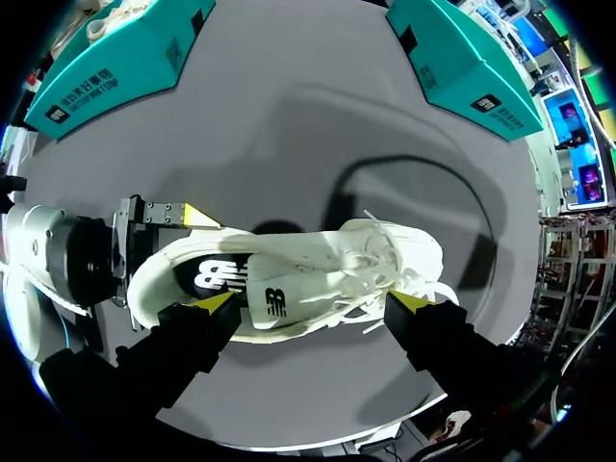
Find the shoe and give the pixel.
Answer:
[289,289]

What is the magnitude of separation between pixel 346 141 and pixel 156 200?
24.2 cm

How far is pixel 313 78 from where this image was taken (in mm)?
230

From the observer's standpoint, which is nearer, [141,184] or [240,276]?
[240,276]

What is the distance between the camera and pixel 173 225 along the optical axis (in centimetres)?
16.4

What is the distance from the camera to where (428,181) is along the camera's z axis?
255 millimetres

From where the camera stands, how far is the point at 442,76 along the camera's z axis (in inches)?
8.38

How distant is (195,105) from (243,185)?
0.442 feet

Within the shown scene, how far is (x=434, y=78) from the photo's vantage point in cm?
23.0

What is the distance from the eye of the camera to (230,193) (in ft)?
0.676

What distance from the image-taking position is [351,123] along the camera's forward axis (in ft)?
0.775

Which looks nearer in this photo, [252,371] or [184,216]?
[184,216]

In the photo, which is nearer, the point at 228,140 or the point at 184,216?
the point at 184,216

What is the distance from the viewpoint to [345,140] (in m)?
0.233

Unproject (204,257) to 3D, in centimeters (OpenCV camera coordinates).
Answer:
(-9.1, 3.0, 15.3)

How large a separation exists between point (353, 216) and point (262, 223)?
102 millimetres

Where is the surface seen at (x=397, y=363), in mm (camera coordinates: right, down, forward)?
(131, 218, 236)

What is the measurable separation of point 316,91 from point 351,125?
2.62 inches
